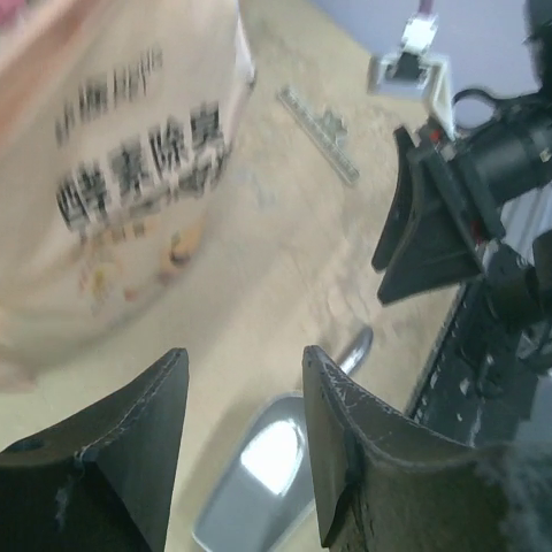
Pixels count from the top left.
What's the approach-axis offset to the silver metal scoop at (261, 497) from the fingertips? Reply in plain English.
Estimated 3.1 cm.
Moving forward 10 cm along where it's aimed, does the hand stay short of the bag at (64, 169)? Return a boolean.
False
need to line the fingers up with the bag at (64, 169), which way, left or right? Reply in plain English.
My answer: left.
How far do I shift left or right to line up with the silver metal scoop at (261, 497)? Reply in plain English.
My estimate is 0.2 cm right.
